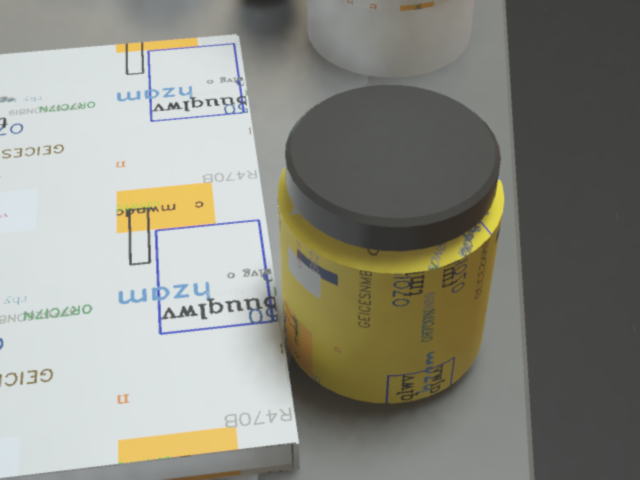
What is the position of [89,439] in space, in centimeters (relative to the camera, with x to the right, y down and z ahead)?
(-8.0, 6.9, 36.9)

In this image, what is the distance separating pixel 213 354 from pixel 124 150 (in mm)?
127

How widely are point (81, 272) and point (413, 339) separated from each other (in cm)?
14.2

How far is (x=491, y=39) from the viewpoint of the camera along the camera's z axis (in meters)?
0.566

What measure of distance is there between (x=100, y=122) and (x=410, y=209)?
0.209m

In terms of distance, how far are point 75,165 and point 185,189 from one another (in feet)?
0.173

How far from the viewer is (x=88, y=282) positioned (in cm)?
42.1

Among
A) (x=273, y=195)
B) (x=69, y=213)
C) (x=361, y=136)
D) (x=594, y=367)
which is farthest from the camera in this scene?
(x=594, y=367)

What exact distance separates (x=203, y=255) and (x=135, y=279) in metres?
0.029

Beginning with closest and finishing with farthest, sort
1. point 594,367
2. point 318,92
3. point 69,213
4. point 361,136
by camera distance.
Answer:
point 361,136 → point 69,213 → point 318,92 → point 594,367

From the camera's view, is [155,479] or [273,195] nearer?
[155,479]

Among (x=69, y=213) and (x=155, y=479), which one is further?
(x=69, y=213)

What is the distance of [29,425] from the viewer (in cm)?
37.3

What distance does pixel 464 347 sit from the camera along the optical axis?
0.387 m

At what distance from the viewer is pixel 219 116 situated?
1.620 feet

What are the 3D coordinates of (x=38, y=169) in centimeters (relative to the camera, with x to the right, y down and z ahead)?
(-12.5, -3.1, 46.8)

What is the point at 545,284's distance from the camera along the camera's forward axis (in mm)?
1392

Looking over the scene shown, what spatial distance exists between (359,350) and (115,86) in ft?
0.691

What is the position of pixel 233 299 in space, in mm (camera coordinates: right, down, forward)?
(-34, 23, 414)

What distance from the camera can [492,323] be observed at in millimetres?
427

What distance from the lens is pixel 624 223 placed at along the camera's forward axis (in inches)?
57.91

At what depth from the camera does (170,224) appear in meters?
0.443
